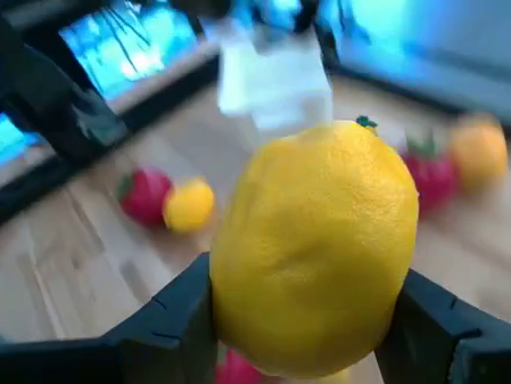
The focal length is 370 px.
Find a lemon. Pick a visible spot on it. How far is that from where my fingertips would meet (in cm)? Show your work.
Where the fingertips would meet: at (303, 268), depth: about 10.9 cm
Lemon: at (314, 244), depth: about 7.4 cm
Ahead = object depth - fingertip depth = 7.4 - 10.9 = -3.5 cm
Right of the fingertips: about -0.1 cm
Down from the fingertips: about -1.1 cm
Straight-line distance = sqrt(ahead^2 + right^2 + down^2) = sqrt((-3.5)^2 + (-0.1)^2 + (-1.1)^2) = 3.7 cm
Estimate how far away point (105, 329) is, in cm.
37.9
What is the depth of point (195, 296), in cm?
7.5
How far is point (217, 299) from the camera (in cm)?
8.2
